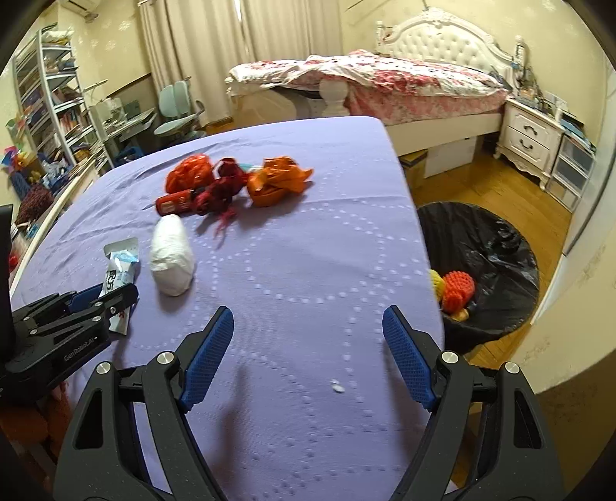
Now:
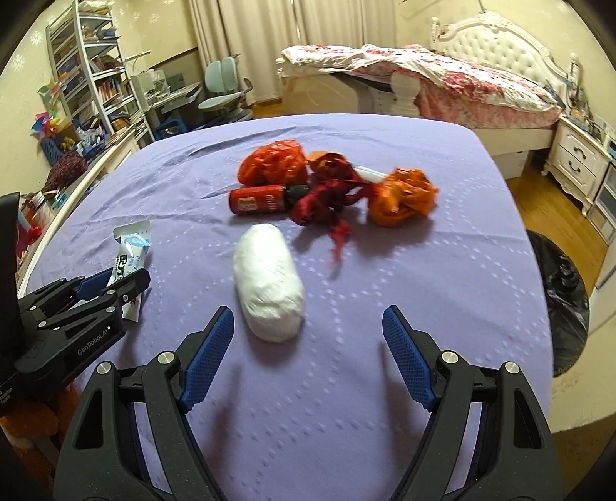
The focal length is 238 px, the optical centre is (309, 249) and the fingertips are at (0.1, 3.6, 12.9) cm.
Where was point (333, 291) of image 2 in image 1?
[216, 257]
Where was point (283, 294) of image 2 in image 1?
[169, 253]
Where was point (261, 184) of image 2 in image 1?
[178, 191]
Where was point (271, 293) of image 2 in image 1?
[162, 253]
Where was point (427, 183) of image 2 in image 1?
[293, 165]
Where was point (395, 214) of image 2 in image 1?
[261, 193]
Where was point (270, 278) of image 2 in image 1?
[163, 244]
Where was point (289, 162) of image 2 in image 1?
[196, 171]
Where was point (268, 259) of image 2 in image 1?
[165, 235]
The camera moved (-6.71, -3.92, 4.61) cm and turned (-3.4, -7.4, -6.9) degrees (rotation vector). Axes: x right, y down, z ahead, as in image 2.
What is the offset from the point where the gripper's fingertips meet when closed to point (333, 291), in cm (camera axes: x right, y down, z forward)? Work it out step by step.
Same point in image 1: (216, 257)
Lens distortion: too large to triangulate
Depth by eye ~ 14.8 cm
Right of the camera = (x - centre x) * depth / focal length = (333 - 309) * 14.8 / 238 = 1.5 cm
Down from the camera = (y - centre y) * depth / focal length = (291 - 249) * 14.8 / 238 = 2.6 cm
Offset = (right, down, depth) - fingertips = (1.5, 2.6, 14.8) - (0.1, 3.6, 12.9) = (1.4, -1.0, 1.9) cm
Would the fingertips close on that exact spot? no
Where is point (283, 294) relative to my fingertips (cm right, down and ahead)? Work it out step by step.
Same point in image 1: (169, 253)
Lens distortion: too large to triangulate
Depth by eye ~ 11.4 cm
Right of the camera = (x - centre x) * depth / focal length = (283 - 309) * 11.4 / 238 = -1.2 cm
Down from the camera = (y - centre y) * depth / focal length = (294 - 249) * 11.4 / 238 = 2.2 cm
Offset = (right, down, depth) - fingertips = (-1.2, 2.2, 11.4) - (0.1, 3.6, 12.9) = (-1.3, -1.4, -1.5) cm
Would the fingertips close on that exact spot? maybe
